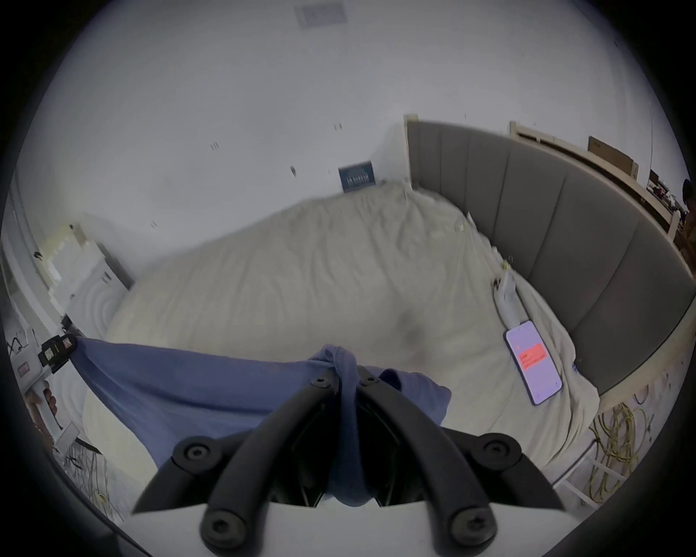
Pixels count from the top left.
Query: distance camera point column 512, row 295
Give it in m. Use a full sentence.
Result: Point column 512, row 295 appears at a camera distance of 0.352 m.
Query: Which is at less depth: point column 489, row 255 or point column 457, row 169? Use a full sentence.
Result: Between point column 489, row 255 and point column 457, row 169, the lens is nearest to point column 489, row 255.
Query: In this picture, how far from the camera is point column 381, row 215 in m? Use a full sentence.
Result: From where the picture was taken, point column 381, row 215 is about 0.715 m away.
